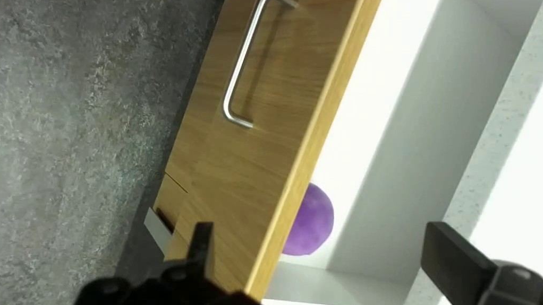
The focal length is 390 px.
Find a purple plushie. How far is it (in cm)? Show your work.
Location: (312, 226)
Edge pixels: (301, 255), (325, 195)
Size in pixels = sqrt((325 - 301)**2 + (255 - 195)**2) = 65 px
Real size ~ 6.3 cm
Distance from the camera = focal length * real size / size in pixels = 390 * 6.3 / 65 = 37.8 cm
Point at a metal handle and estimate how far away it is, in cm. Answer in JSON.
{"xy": [234, 118], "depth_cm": 34.4}
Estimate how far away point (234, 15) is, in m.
0.879
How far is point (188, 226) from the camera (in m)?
0.383
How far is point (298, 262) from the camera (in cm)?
46.2
